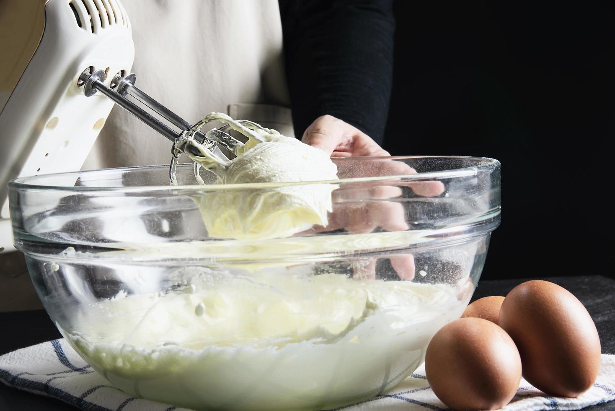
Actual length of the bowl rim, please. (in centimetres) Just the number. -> 23.7
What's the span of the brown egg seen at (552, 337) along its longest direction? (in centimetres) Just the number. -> 6.2
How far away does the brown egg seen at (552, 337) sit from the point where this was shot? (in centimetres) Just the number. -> 46.7
